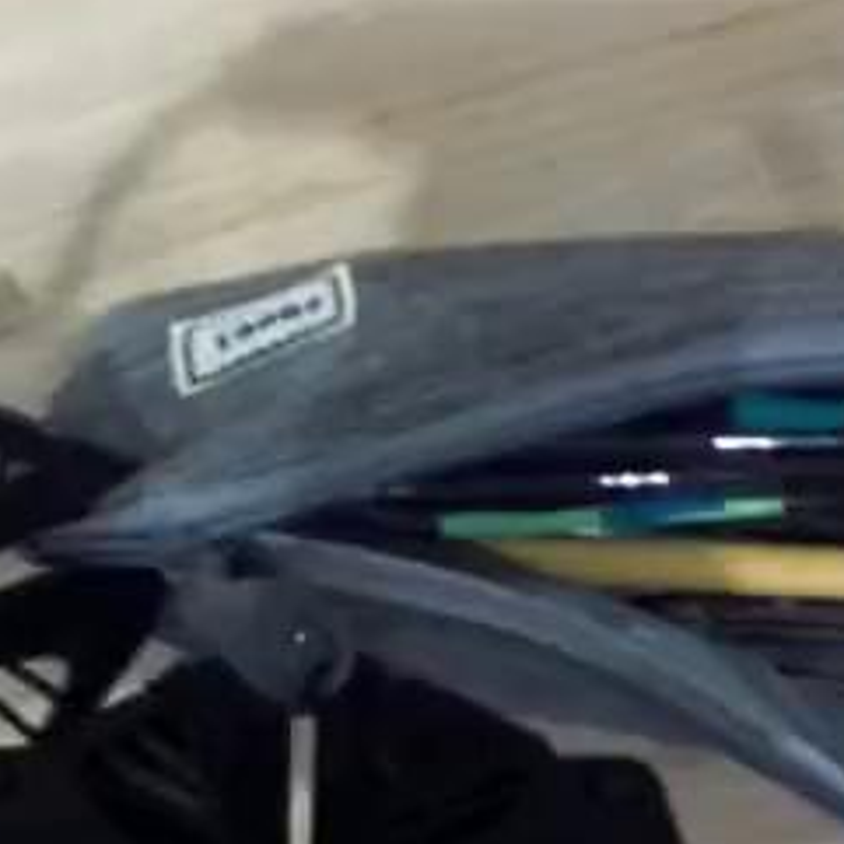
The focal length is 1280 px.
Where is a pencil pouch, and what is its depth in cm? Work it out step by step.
Location: (295, 386)
Edge pixels: (623, 729), (745, 236)
Size in the image = √((745 - 623)² + (729 - 236)²) = 508 px
True size ≈ 9.2 cm
Distance from the camera = focal length · true size / size in the image = 1280 · 9.2 / 508 = 23.2 cm
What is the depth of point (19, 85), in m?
0.281
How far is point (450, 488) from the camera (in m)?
0.247
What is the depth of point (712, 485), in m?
0.245
